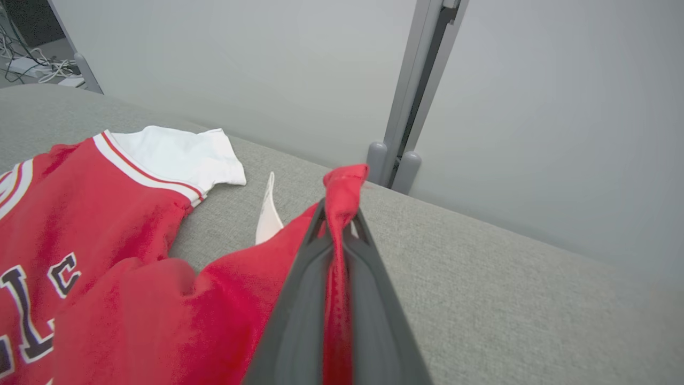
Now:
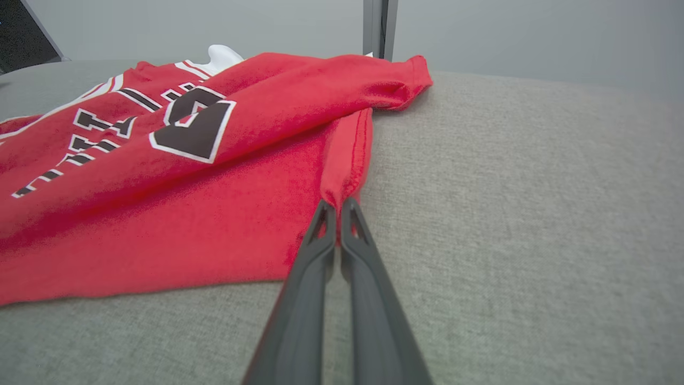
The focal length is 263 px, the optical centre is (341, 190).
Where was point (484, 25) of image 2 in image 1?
[523, 139]
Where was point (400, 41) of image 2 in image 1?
[427, 131]
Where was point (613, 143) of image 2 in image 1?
out of view
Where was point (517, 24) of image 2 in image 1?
[559, 147]
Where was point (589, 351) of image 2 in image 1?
out of view
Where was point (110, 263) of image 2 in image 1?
out of view
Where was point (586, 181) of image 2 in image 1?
out of view
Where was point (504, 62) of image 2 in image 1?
[536, 179]
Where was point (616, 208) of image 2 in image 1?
out of view
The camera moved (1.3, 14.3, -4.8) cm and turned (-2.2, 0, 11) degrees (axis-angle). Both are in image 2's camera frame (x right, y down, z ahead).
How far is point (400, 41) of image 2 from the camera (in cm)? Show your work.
Same point in image 1: (427, 131)
Lens distortion: small
Without the rotation = (427, 131) rotated by (2.2, 0, -11) degrees = (414, 105)
Parallax in y = 105 - 41 = 64 px
Pixels from centre = 105 - 190 = -85 px
Depth = (focal length * move down - pixels from centre * move ahead) / parallax = (263 * 14.3 - (-85) * (-4.8)) / 64 = (3760.9 - 408) / 64 = 3352.9 / 64 = 52.4 cm
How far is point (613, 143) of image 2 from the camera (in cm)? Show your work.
Same point in image 1: out of view, so can't triangulate
Depth: about 18.1 cm
